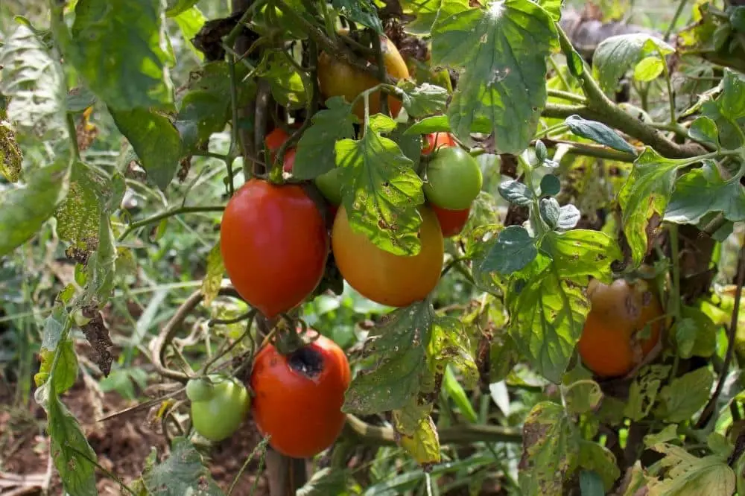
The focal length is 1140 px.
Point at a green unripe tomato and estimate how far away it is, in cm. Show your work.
Pixel: (220, 409)
Endpoints: (203, 436), (239, 382)
Apparent span = √((239 − 203)² + (436 − 382)²) = 65 px
True span ≈ 3.9 cm
Distance = focal length × true span / apparent span = 1140 × 3.9 / 65 = 68.4 cm
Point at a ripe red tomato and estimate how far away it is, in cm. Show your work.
Pixel: (273, 245)
Endpoints: (264, 181), (281, 312)
Apparent span = √((281 − 264)² + (312 − 181)²) = 132 px
True span ≈ 6.9 cm
Distance = focal length × true span / apparent span = 1140 × 6.9 / 132 = 59.6 cm
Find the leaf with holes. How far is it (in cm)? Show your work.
Pixel: (381, 191)
Endpoints: (360, 139), (406, 254)
Apparent span = √((406 − 360)² + (254 − 139)²) = 124 px
True span ≈ 5.9 cm
Distance = focal length × true span / apparent span = 1140 × 5.9 / 124 = 54.2 cm
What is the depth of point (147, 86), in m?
0.458
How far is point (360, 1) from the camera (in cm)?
56.1
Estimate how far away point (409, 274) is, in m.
0.577
